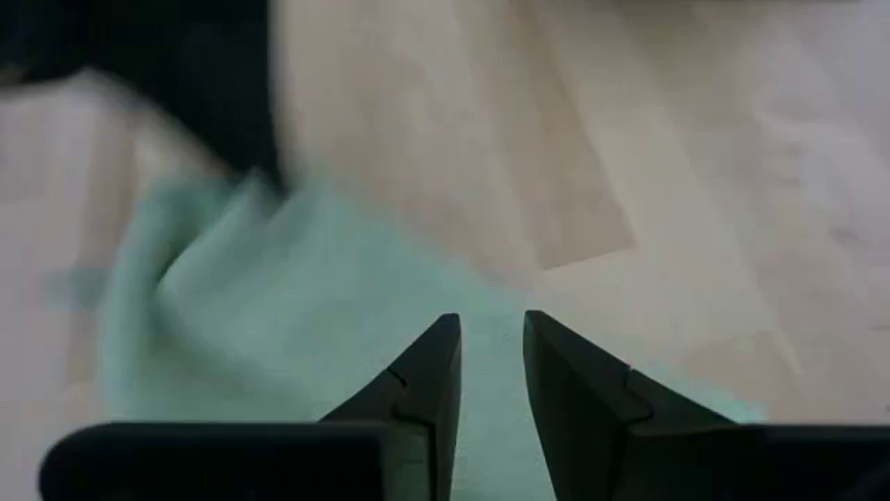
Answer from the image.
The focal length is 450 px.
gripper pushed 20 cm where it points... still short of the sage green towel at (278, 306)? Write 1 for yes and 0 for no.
0
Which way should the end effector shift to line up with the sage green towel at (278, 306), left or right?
left
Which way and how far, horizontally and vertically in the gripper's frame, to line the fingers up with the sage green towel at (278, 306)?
left by 8.7 cm, down by 3.8 cm
